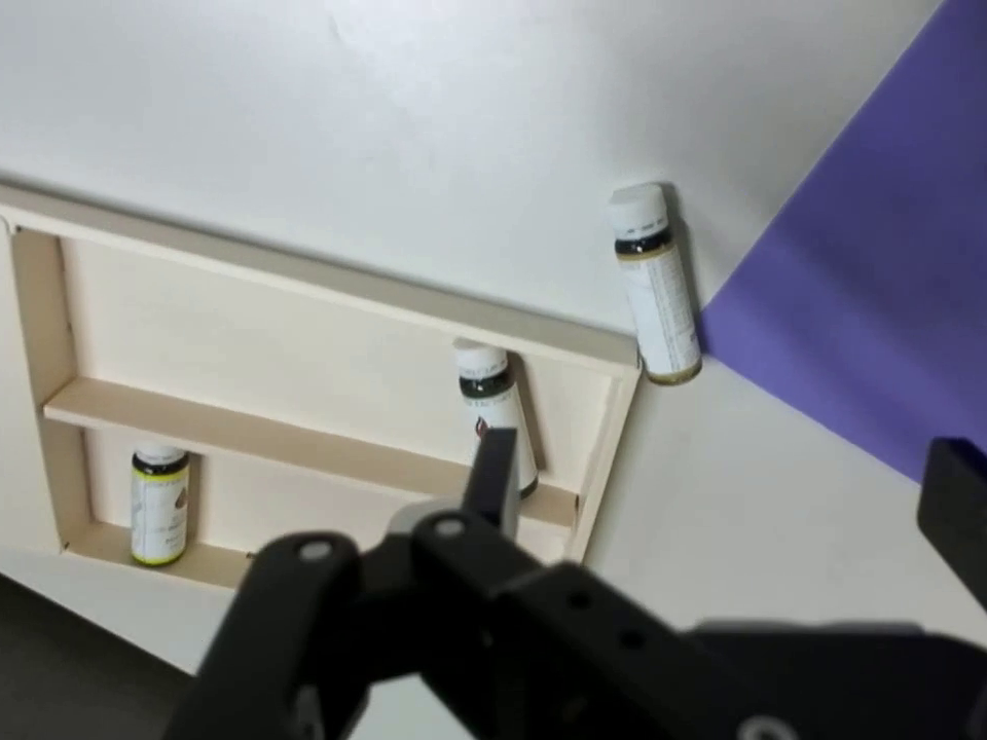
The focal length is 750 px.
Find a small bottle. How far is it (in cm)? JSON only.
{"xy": [636, 209], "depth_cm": 28.1}
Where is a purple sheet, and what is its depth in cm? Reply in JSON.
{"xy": [883, 311], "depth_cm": 31.3}
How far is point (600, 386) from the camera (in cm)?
33.5
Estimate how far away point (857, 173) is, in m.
0.29
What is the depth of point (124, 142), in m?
0.30
